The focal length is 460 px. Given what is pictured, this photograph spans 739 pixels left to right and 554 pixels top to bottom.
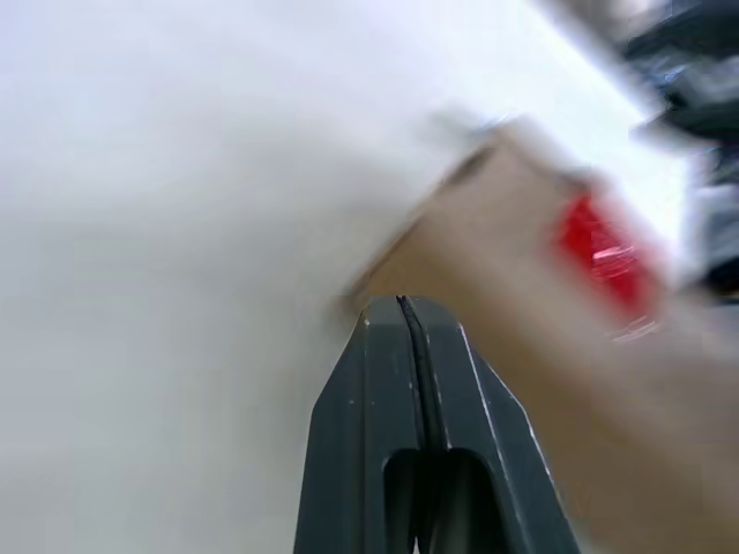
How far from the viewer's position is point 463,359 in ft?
0.218

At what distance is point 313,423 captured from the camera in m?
0.060

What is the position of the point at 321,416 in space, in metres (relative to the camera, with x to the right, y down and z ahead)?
(-0.006, 0.018, 0.061)

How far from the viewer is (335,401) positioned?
0.062m

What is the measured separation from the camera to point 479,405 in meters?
0.060

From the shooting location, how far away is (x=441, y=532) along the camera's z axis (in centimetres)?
6.1

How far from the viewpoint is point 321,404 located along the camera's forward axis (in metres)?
0.063

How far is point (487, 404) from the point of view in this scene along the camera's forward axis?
0.200 feet

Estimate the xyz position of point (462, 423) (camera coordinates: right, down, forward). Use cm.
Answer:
(1.2, 1.8, 5.8)

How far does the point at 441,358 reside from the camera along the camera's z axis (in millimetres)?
66

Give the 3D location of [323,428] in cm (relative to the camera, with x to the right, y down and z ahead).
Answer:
(-0.5, 1.9, 5.9)

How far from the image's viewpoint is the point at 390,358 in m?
0.065
